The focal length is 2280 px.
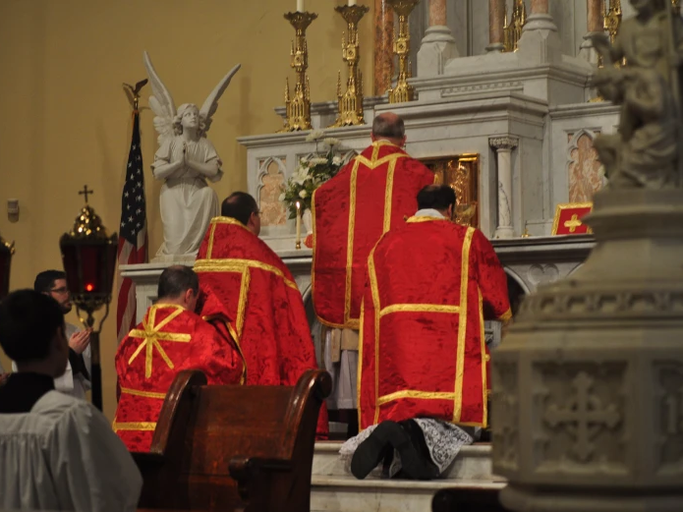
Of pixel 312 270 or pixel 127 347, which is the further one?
pixel 312 270

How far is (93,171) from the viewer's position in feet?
70.3

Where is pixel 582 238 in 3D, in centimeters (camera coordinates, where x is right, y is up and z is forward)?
(147, 11, 1397)

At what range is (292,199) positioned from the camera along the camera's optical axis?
16019 millimetres

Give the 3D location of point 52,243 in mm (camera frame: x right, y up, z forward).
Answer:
(-2727, 121, 21561)

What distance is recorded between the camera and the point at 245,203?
13711 mm

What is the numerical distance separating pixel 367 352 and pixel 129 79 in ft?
30.1

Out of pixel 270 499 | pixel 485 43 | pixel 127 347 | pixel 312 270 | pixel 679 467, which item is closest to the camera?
pixel 679 467

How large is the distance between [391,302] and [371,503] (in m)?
1.60

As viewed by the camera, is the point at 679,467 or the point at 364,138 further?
the point at 364,138

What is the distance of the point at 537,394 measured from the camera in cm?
516

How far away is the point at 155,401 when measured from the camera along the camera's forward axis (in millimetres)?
11242

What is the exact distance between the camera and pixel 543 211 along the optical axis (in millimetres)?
16055

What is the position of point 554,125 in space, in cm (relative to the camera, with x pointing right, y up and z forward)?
(151, 92, 1610)

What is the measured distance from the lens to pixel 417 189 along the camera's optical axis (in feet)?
46.3

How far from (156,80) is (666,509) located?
13.5 meters

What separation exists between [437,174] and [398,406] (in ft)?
13.9

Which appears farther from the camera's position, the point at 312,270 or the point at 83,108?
the point at 83,108

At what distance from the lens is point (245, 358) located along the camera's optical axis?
13496mm

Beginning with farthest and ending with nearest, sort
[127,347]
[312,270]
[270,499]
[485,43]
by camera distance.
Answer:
[485,43] → [312,270] → [127,347] → [270,499]

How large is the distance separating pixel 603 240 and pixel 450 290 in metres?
6.79

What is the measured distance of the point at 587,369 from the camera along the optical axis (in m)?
5.07

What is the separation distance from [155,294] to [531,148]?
9.68 feet
